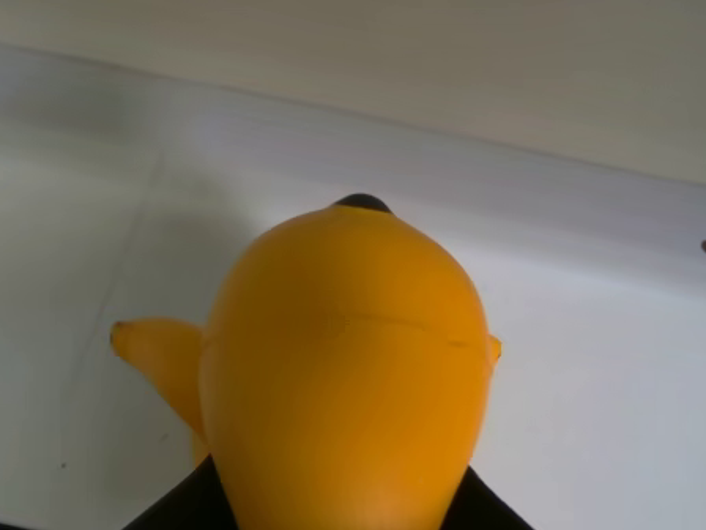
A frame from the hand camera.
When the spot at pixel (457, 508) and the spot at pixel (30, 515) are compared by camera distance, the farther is the spot at pixel (30, 515).
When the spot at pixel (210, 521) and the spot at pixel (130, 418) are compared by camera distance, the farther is the spot at pixel (130, 418).
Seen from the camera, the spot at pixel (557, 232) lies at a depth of 23.6 centimetres.
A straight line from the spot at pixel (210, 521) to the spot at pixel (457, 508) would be 3.1 centimetres long.
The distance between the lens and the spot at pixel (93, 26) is 22.6 centimetres.
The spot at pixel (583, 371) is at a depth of 20.7 centimetres.
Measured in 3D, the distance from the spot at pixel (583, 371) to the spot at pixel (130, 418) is 17.1 centimetres.
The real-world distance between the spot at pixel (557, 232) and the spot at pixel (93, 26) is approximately 23.2 centimetres.
